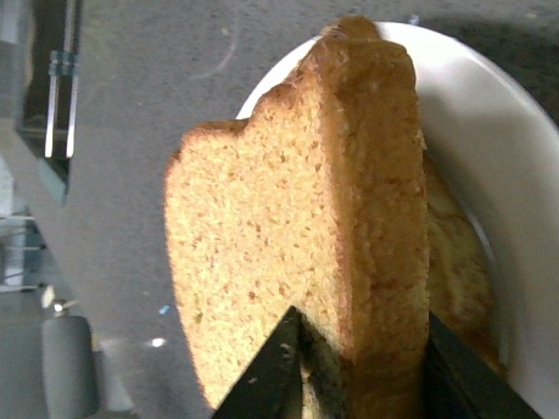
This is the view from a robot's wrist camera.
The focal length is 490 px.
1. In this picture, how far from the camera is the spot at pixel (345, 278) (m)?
0.078
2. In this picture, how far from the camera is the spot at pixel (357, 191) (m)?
0.076
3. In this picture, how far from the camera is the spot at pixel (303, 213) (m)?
0.088
